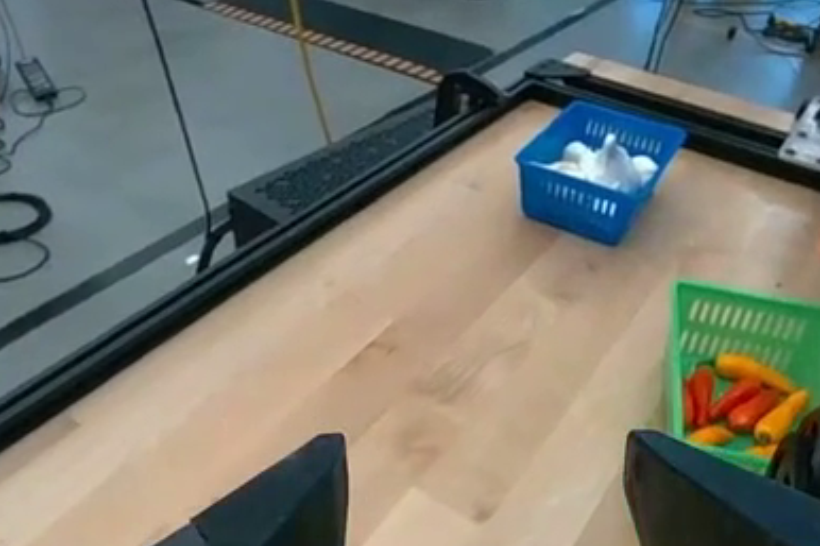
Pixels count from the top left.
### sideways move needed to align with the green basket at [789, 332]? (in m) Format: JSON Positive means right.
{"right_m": 0.239}

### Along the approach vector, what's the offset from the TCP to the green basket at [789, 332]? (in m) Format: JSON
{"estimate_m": 0.346}

